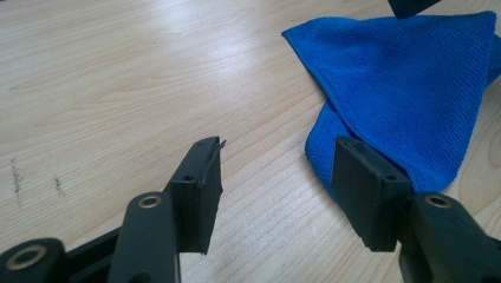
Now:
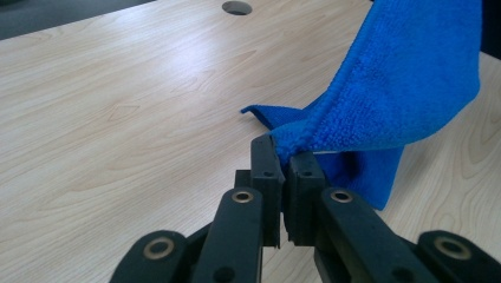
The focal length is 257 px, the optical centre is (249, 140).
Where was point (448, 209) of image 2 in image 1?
out of view
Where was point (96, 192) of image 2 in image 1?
[139, 93]
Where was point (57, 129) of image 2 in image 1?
[108, 47]
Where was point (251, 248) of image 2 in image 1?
on the gripper
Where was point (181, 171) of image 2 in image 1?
[218, 81]
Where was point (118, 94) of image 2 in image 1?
[163, 24]
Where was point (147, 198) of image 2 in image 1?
[185, 99]
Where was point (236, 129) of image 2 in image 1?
[273, 52]
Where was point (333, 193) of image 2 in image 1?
on the gripper
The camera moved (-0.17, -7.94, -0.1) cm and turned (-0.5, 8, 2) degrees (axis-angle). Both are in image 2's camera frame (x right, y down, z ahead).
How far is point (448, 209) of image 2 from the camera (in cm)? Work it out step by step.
Same point in image 1: out of view, so can't triangulate
Estimated depth: about 22.9 cm
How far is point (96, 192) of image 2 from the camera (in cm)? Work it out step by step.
Same point in image 1: (139, 93)
Lens distortion: small
Without the rotation = (139, 93) rotated by (0.5, -8, -2) degrees = (92, 92)
Disparity in y = 92 - 192 = -100 px
Pixels from centre = 92 - 140 = -48 px
Depth = (focal length * move down - pixels from centre * move ahead) / disparity = (257 * (-7.94) - (-48) * (-0.1)) / (-100) = (-2040.58 - 4.8) / (-100) = -2045.38 / (-100) = 20.5 cm
